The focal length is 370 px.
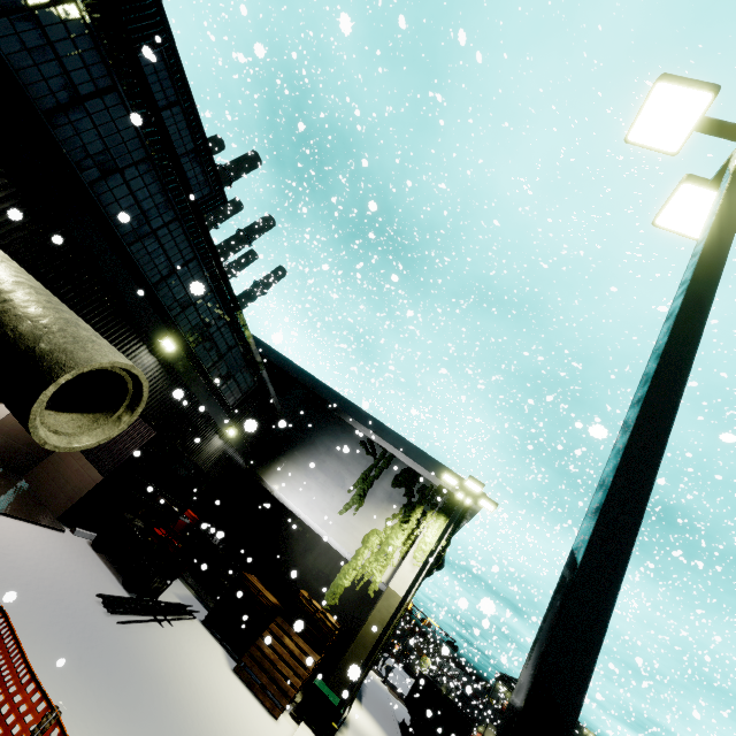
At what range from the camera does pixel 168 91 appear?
10203 millimetres

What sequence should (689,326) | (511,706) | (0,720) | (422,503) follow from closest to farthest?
(511,706)
(689,326)
(0,720)
(422,503)

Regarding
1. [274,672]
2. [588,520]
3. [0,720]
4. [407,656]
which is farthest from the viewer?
[407,656]

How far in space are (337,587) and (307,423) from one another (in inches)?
314

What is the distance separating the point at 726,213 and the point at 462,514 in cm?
1710

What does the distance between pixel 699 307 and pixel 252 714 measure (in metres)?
13.6

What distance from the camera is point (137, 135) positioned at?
7.53m

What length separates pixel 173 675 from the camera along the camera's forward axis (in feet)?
28.2

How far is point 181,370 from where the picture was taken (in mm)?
11562

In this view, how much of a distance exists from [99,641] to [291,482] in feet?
36.0

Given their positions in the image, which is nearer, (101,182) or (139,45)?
(101,182)

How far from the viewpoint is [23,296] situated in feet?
13.0

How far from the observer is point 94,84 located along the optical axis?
6.61 metres

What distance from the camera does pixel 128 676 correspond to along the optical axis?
7.28 meters

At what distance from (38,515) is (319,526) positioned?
10412 mm

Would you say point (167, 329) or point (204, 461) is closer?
point (167, 329)

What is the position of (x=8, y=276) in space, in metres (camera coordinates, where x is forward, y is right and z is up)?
(4.18, -4.09, 1.04)

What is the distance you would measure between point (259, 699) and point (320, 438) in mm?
10614

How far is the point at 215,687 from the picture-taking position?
9750 millimetres

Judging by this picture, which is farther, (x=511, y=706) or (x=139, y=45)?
(x=139, y=45)

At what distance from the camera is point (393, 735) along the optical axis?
2123 centimetres

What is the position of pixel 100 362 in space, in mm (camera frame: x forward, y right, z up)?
(3504, -2546, 49)

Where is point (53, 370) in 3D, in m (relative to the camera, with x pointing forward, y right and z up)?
(3.31, -2.83, -0.03)
